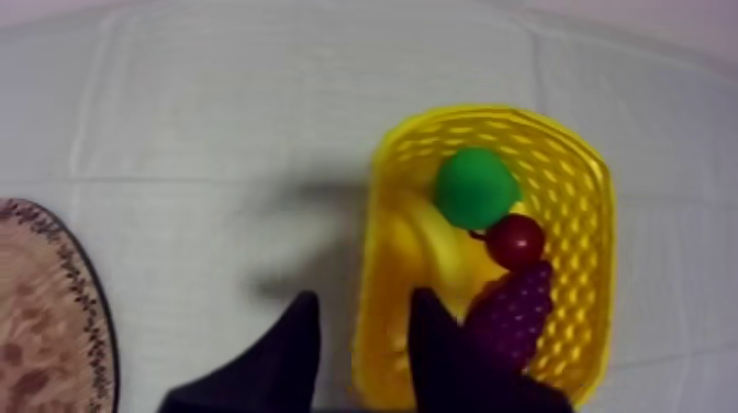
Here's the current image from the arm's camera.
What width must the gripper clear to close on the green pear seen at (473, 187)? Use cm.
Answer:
6.1 cm
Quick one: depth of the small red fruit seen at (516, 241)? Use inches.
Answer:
12.7 in
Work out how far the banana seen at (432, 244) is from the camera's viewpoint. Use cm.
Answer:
32.8 cm
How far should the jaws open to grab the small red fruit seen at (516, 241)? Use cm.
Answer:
4.7 cm
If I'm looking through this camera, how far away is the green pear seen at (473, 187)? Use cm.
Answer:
31.1 cm
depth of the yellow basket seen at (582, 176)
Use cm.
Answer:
29.7 cm
